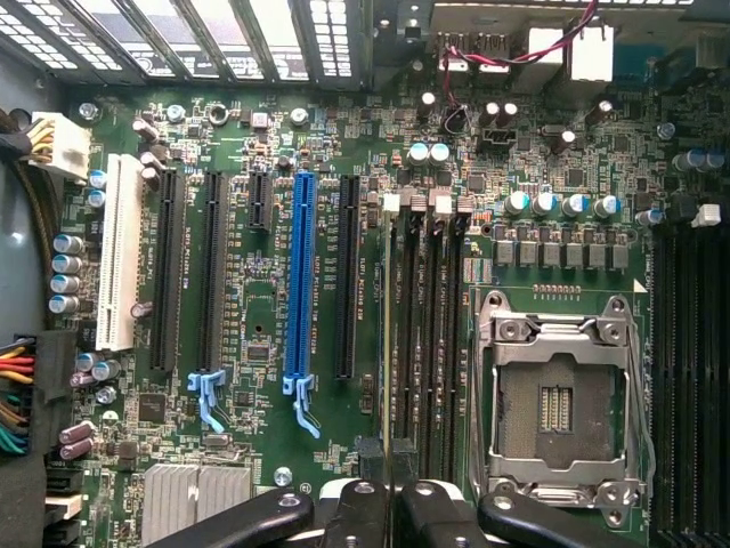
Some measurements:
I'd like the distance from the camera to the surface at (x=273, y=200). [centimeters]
Its depth is about 20.9 centimeters.
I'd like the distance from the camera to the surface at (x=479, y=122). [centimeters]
Its depth is about 20.8 centimeters.
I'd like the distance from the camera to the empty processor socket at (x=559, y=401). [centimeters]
Its depth is about 20.1 centimeters.
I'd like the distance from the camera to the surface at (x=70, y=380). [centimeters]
Its depth is about 19.5 centimeters.
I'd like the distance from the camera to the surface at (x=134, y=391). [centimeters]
Its depth is about 20.5 centimeters.
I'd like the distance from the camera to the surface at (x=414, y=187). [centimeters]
Its depth is about 20.8 centimeters.
